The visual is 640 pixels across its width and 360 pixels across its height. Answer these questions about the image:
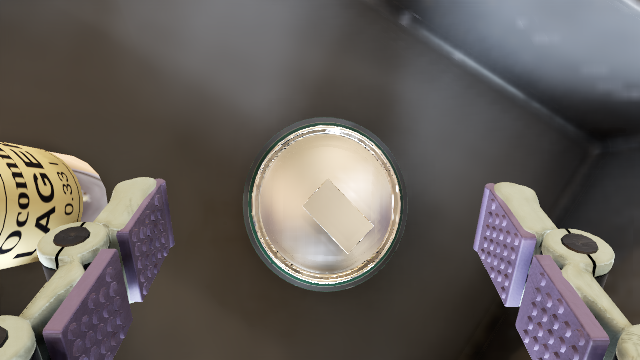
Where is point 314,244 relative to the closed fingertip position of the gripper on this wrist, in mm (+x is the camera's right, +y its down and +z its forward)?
(-3, 10, 32)

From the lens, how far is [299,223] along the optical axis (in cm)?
17.1

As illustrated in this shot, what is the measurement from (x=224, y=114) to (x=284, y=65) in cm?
4.5

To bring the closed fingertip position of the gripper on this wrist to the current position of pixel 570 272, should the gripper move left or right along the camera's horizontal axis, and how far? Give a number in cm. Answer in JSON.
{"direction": "right", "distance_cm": 5.2}

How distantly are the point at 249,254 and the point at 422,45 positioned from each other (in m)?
0.159

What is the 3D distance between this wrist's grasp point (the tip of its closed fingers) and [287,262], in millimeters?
38

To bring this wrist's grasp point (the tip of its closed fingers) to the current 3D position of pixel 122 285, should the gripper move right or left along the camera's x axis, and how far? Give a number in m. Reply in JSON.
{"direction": "left", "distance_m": 0.047}

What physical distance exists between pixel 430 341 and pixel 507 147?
0.121 meters

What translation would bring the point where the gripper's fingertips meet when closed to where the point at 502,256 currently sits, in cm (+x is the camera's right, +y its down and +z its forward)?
(4.7, 0.7, -1.1)

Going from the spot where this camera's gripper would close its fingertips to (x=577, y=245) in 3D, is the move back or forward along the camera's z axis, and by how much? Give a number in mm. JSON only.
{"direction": "back", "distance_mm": 29}

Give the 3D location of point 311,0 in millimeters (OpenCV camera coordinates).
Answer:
(-5, -106, 288)

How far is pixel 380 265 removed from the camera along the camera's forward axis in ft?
0.591

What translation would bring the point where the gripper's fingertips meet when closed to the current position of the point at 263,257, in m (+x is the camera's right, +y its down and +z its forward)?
(-0.022, 0.016, 0.041)

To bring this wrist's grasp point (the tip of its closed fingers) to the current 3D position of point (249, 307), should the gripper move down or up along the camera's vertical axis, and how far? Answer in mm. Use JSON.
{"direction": "down", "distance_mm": 60}

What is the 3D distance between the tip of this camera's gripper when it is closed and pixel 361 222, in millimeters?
34

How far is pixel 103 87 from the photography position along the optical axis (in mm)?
285

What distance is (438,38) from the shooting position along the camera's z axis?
0.285 m

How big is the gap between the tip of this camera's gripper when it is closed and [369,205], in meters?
0.036

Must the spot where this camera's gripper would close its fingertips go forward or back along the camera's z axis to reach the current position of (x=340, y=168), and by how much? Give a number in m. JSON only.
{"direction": "forward", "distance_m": 0.033}

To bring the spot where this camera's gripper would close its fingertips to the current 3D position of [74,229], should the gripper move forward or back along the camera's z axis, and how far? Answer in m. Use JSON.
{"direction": "back", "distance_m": 0.026}
